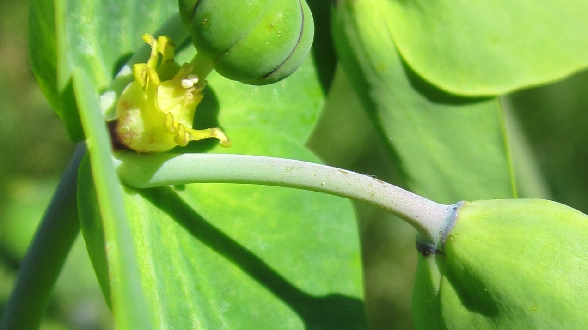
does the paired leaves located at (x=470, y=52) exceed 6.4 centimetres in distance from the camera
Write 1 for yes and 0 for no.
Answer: 1
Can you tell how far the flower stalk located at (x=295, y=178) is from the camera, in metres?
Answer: Its depth is about 0.108 metres.
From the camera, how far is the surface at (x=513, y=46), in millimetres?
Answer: Estimated at 126 millimetres.
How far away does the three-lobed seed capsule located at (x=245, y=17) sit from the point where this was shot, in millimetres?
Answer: Around 108 millimetres.
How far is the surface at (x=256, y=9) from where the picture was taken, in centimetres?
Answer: It's roughly 10.8 centimetres from the lens.
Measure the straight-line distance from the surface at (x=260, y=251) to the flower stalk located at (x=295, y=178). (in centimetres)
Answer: Roughly 1.9 centimetres in a straight line.
